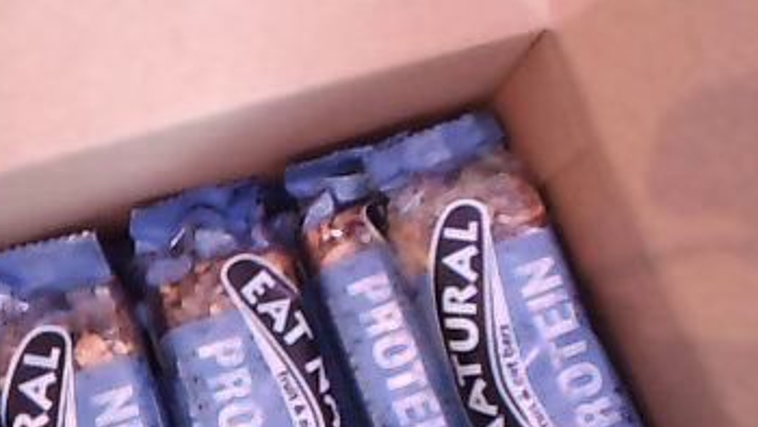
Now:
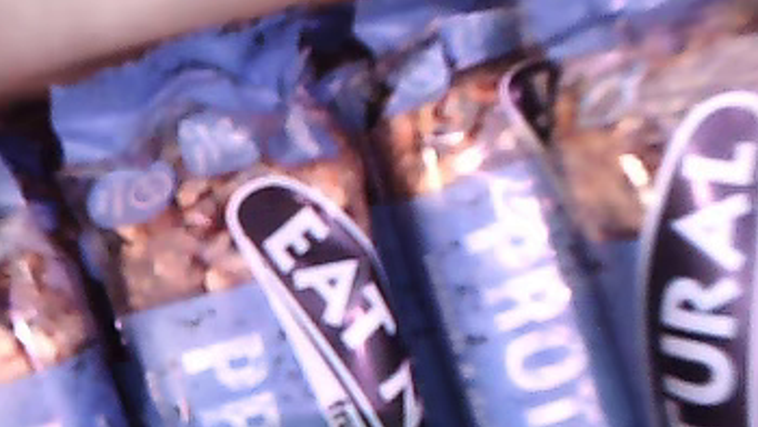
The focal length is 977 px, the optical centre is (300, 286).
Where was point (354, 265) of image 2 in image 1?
[289, 301]
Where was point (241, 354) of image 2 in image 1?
[230, 347]
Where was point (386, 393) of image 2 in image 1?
[309, 368]
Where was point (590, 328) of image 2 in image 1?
[416, 332]
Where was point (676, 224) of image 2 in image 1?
[443, 260]
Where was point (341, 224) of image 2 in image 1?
[281, 280]
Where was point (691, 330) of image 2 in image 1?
[456, 312]
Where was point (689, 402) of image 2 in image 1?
[460, 351]
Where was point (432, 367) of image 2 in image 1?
[333, 359]
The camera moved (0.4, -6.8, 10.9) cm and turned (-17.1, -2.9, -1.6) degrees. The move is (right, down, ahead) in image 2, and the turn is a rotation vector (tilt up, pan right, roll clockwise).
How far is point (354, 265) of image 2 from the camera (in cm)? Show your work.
In image 1: (289, 301)
Lens distortion: small
Without the rotation = (289, 301) rotated by (17.1, 2.9, 1.6) degrees = (343, 2)
Shift in y = 2 - 265 = -263 px
Pixels from centre = 2 - 286 = -284 px
Depth = (focal length * move down - pixels from centre * move ahead) / shift = (977 * (-6.8) - (-284) * 10.9) / (-263) = (-6643.6 - (-3095.6)) / (-263) = -3548 / (-263) = 13.5 cm
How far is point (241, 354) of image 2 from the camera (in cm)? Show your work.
In image 1: (230, 347)
Lens distortion: small
Without the rotation = (230, 347) rotated by (17.1, 2.9, 1.6) degrees = (281, 50)
Shift in y = 50 - 354 = -304 px
Pixels from centre = 50 - 286 = -236 px
Depth = (focal length * move down - pixels from centre * move ahead) / shift = (977 * (-6.8) - (-236) * 10.9) / (-304) = (-6643.6 - (-2572.4)) / (-304) = -4071.2 / (-304) = 13.4 cm
